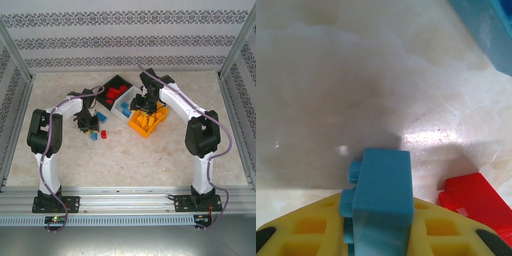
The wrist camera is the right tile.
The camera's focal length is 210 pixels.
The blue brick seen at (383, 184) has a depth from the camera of 7cm.
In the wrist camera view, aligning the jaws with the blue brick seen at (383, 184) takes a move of 0cm right and 2cm up.
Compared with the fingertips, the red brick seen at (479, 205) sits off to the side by 5cm right.
